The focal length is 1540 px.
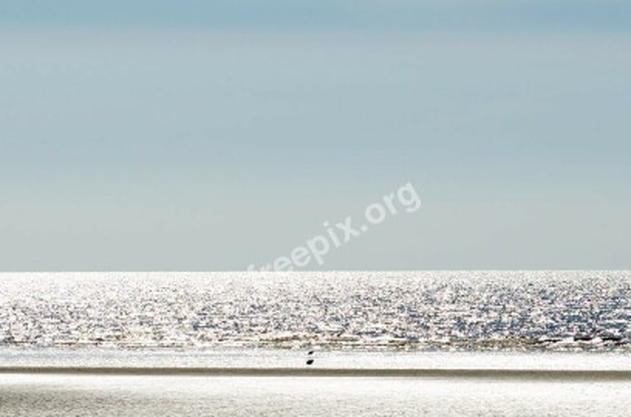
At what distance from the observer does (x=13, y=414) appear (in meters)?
58.6

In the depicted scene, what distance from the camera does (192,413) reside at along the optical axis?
5944cm

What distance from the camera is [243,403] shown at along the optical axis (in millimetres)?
64591

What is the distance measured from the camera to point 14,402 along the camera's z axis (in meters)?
65.3

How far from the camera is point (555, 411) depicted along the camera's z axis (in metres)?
60.9

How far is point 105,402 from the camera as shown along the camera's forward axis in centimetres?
6526

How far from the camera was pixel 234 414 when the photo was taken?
192ft

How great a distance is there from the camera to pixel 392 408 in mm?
62381
